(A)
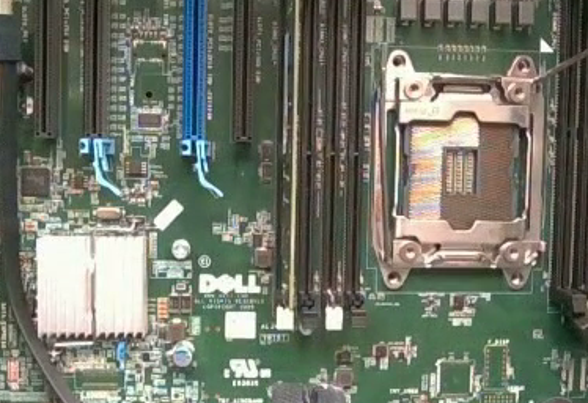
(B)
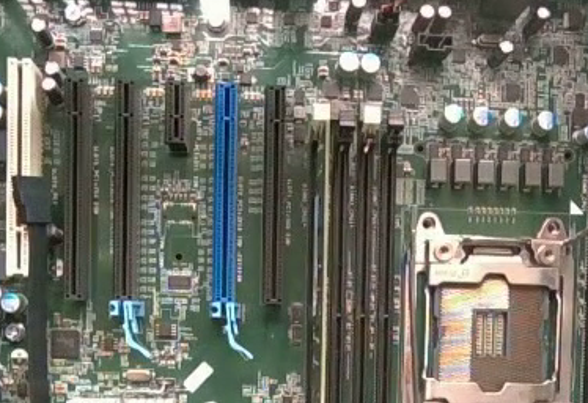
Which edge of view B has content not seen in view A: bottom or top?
Top

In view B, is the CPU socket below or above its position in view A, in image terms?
Below

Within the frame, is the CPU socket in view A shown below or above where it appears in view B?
Above

